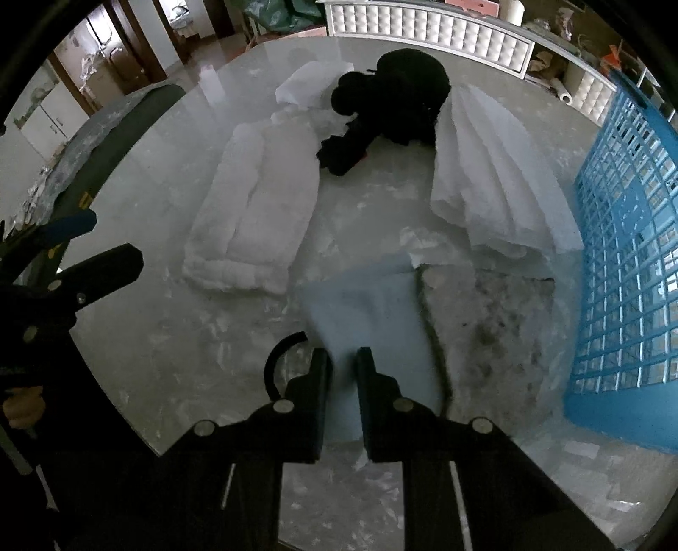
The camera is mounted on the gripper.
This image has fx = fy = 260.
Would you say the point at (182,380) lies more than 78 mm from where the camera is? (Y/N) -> Y
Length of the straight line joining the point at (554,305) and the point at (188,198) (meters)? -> 0.360 m
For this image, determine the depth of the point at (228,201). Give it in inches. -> 8.8 in
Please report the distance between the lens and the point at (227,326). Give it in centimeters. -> 18.6 cm
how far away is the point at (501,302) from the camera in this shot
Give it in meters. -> 0.162 m
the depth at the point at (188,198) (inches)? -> 9.2 in
